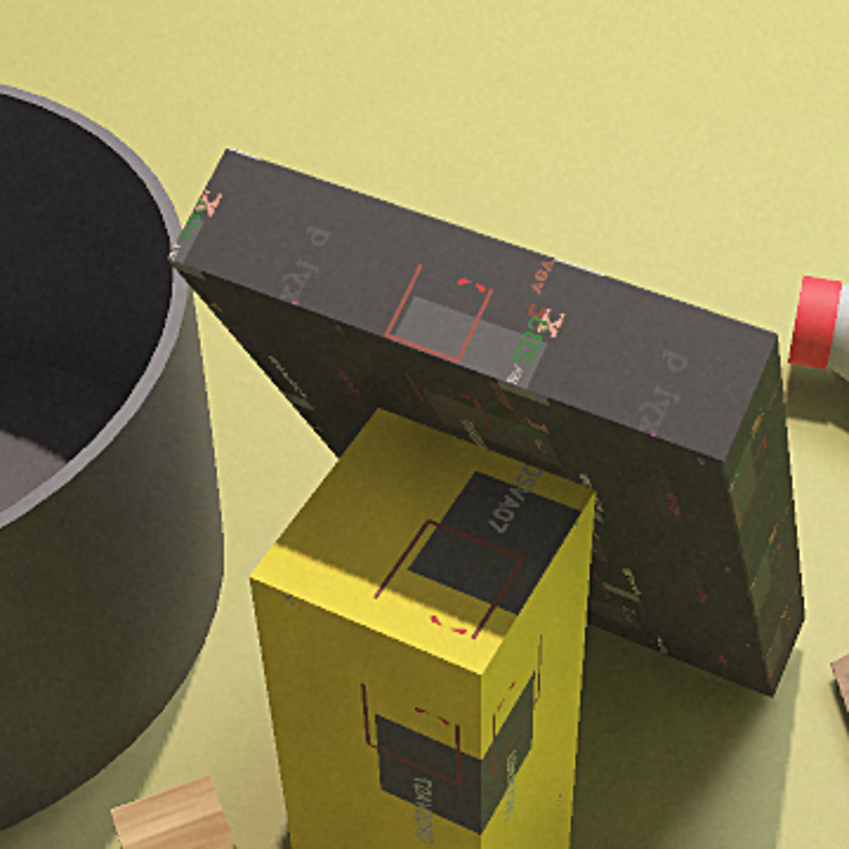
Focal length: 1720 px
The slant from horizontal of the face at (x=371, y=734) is 90 deg.
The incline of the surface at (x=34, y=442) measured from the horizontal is 0 deg.
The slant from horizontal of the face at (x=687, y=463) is 65 deg.
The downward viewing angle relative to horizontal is 47 deg.
